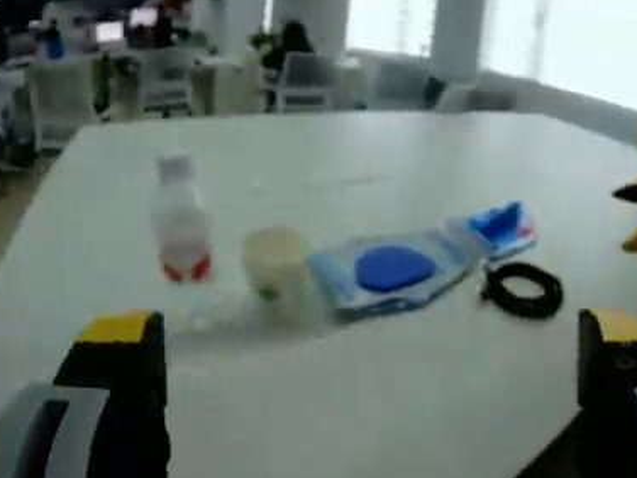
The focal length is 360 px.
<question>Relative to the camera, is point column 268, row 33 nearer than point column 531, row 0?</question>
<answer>no</answer>
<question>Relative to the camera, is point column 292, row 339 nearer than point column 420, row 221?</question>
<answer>yes</answer>
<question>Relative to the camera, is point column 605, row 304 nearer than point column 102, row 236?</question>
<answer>yes</answer>
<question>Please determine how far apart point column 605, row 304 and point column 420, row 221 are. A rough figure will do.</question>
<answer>33cm</answer>
